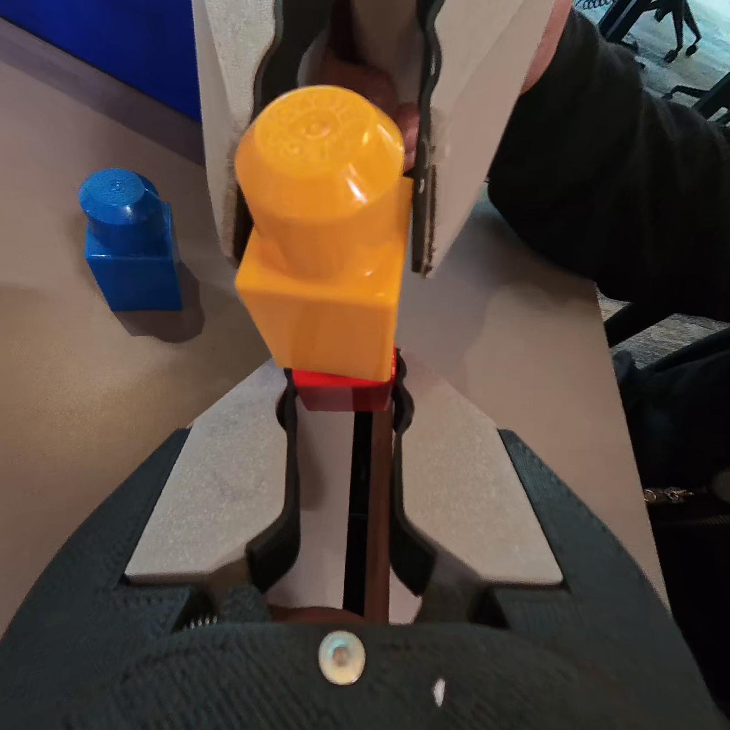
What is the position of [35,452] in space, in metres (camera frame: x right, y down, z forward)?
(-0.130, 0.035, 0.145)

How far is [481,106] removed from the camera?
0.252 feet

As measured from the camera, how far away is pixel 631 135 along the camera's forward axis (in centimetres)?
23.8

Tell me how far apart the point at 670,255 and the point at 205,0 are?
0.994 ft

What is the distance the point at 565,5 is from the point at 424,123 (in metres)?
0.121

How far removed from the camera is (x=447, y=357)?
0.231 metres

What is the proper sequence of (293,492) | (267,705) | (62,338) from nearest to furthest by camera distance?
(267,705)
(293,492)
(62,338)

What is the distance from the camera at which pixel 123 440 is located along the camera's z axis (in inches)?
6.18

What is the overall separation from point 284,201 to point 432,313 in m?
0.190

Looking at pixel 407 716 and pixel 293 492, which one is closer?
pixel 407 716

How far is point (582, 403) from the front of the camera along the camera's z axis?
250 millimetres

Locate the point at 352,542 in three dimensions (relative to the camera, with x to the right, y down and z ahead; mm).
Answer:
(-7, 81, 173)

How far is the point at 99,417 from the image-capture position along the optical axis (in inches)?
6.21

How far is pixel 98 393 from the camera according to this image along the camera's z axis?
162 mm

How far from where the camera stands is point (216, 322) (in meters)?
0.193

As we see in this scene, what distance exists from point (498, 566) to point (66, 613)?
0.067m

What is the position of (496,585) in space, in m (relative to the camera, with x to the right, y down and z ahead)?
(0.021, 0.035, 0.062)

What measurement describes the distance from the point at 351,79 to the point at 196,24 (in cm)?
6.5

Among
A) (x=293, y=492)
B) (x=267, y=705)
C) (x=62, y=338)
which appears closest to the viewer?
(x=267, y=705)

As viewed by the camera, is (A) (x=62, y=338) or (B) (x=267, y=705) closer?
(B) (x=267, y=705)

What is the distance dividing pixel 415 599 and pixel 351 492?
53mm

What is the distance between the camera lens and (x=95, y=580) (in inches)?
2.28
